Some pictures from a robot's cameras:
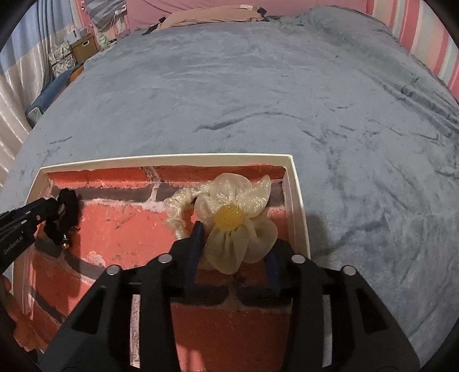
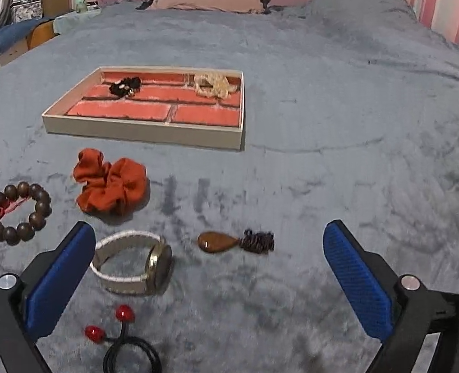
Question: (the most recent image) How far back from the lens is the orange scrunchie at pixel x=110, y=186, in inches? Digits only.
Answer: 10.9

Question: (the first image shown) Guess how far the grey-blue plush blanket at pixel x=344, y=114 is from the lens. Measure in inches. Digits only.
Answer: 8.2

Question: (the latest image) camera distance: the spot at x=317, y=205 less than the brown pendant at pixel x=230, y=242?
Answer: no

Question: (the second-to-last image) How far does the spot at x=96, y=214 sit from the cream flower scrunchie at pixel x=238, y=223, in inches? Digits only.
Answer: 5.8

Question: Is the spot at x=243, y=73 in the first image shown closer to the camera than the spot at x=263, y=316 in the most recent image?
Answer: no

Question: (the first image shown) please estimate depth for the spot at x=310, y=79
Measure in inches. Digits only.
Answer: 10.4

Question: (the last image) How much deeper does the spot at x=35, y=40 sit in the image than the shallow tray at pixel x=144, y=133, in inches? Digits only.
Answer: 41.6

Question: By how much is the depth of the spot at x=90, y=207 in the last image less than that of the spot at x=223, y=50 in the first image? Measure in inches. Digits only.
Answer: 2.9

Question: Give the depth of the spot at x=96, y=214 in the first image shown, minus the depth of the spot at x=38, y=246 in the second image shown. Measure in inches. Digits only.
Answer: -4.0

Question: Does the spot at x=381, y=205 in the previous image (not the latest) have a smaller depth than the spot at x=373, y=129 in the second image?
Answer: yes

